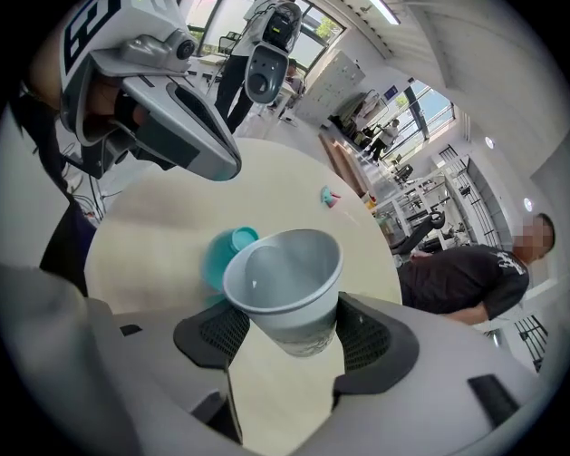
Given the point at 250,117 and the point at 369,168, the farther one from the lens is the point at 369,168.
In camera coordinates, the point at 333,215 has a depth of 43.8 centimeters.
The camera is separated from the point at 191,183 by 24.9 centimeters.
